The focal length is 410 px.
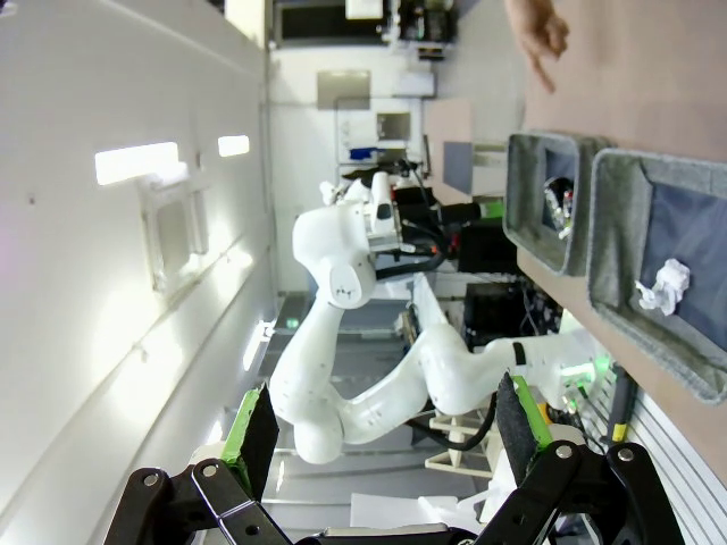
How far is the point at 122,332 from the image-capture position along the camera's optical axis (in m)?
2.181

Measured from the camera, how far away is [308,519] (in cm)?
294.3

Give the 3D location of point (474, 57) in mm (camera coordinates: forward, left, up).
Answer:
(3722, -1137, 2313)

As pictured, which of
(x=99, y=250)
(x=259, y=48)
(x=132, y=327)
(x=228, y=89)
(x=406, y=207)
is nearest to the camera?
(x=406, y=207)

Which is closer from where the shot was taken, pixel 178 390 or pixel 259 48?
pixel 178 390

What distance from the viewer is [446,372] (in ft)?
2.675

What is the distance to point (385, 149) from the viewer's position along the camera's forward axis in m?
6.118

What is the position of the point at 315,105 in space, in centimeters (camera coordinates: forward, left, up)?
(595.2, 72.3, 273.2)

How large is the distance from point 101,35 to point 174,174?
1.229m

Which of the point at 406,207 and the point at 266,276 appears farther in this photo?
the point at 266,276

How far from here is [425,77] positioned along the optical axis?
5700mm

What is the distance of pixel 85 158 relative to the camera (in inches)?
72.04

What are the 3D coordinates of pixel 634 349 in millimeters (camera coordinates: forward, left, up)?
(515, -397, -95)

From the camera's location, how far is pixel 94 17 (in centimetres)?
165.7

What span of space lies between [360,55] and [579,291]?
616.9 cm

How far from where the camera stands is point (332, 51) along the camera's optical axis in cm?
572.5

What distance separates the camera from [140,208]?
2.445 meters

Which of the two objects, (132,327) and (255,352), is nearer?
(132,327)

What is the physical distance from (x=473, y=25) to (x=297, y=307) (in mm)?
4643

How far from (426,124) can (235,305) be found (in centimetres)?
285.8

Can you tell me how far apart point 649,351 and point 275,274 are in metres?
6.464

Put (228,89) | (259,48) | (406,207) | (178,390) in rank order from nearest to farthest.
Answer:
(406,207), (178,390), (228,89), (259,48)

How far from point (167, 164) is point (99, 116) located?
91.5cm
